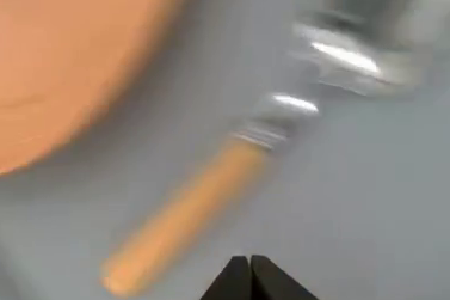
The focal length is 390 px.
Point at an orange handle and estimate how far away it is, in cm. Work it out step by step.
Location: (134, 269)
Edges: (170, 202), (199, 232)
Apparent span = sqrt((199 - 170)^2 + (232 - 202)^2) = 42 px
Physical span: about 1.9 cm
Depth = focal length * physical span / apparent span = 390 * 1.9 / 42 = 17.6 cm
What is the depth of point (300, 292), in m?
0.081
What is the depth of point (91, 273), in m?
0.201
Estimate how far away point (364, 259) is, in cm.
15.2
